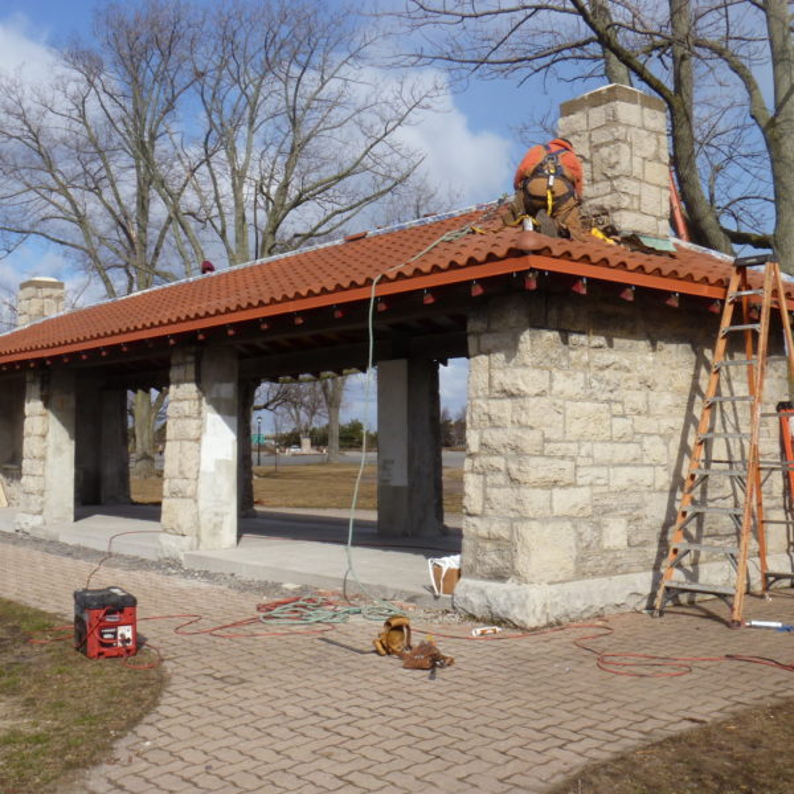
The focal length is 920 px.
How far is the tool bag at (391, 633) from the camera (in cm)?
628.1
